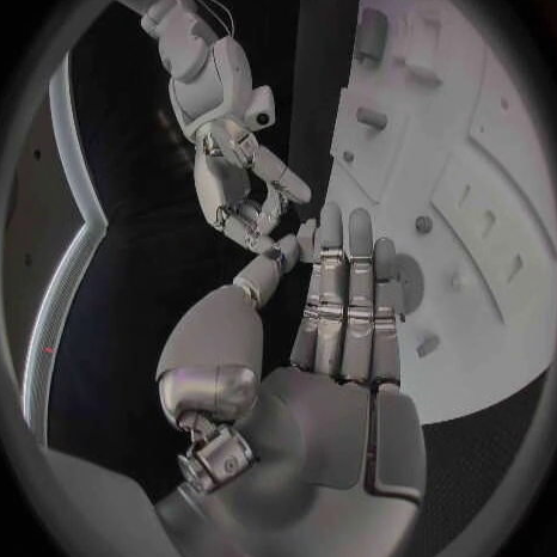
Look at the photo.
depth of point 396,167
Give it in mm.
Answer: Roughly 145 mm.
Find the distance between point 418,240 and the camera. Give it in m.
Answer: It's about 0.135 m away.
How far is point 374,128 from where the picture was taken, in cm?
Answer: Maybe 15.0 cm.
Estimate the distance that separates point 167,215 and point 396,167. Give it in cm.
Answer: The distance is about 147.1 cm.
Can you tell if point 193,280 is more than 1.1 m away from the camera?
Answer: no
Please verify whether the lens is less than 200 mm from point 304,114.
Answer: no
